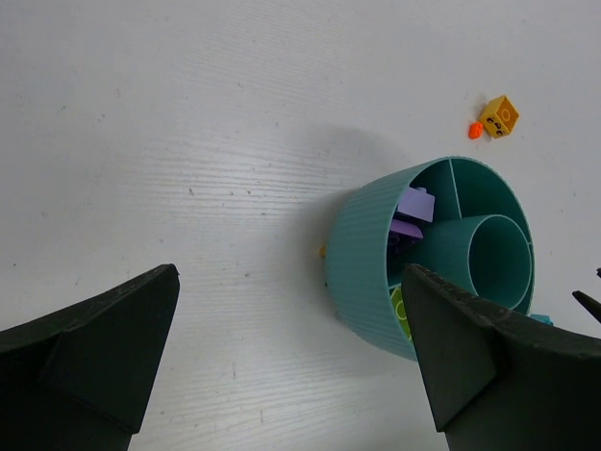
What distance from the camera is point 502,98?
40.6 centimetres

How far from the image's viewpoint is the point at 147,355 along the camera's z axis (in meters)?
0.122

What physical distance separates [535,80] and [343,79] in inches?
11.74

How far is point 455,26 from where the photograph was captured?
414 mm

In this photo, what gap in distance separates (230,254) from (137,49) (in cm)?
15.7

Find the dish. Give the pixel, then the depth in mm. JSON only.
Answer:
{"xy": [361, 254], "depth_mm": 245}

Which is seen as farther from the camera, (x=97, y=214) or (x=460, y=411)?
(x=97, y=214)

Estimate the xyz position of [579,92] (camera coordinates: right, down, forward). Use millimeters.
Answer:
(390, -185, 522)

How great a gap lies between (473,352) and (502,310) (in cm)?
1.5

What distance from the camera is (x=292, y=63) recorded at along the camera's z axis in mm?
316

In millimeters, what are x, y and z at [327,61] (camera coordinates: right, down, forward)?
(24, -145, 333)

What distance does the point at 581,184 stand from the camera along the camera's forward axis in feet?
1.658

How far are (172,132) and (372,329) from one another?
0.639 feet

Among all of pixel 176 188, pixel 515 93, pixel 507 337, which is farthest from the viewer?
pixel 515 93

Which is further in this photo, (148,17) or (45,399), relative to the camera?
(148,17)

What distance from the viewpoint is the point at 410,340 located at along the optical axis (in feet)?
0.817

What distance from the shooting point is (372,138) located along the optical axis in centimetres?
34.8

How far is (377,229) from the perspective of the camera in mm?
235
